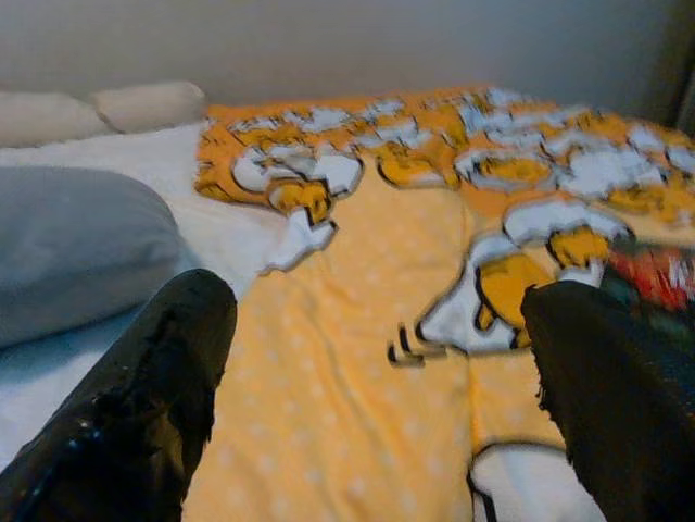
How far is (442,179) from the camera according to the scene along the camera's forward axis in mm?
497

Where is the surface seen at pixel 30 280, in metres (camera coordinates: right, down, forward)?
(-0.240, 0.017, 0.339)

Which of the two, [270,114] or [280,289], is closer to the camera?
[280,289]

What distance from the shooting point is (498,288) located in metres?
0.378

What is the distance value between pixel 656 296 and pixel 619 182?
0.291 m

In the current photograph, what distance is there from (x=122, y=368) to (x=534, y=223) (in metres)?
0.534

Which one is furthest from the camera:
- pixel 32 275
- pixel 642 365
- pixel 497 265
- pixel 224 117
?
pixel 224 117

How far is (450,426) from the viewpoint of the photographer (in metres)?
0.289

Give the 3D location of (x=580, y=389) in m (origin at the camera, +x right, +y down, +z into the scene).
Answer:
(0.043, 0.024, 0.082)

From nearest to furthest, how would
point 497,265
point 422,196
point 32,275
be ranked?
1. point 32,275
2. point 497,265
3. point 422,196

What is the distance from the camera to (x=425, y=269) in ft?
1.332

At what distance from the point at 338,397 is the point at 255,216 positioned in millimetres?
377

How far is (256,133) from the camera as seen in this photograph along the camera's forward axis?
39.65 inches

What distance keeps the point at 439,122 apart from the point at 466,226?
59.5 centimetres

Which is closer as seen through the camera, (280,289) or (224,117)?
(280,289)

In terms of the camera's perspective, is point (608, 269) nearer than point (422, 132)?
Yes

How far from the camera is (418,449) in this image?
0.916ft

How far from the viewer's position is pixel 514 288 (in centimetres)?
37.9

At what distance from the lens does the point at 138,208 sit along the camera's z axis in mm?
390

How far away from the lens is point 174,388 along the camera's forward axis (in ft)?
0.219

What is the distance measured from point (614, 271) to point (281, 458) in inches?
13.72

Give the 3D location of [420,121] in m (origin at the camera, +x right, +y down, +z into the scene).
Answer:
(0.165, -0.305, 0.998)

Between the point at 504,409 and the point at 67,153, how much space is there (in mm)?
1079
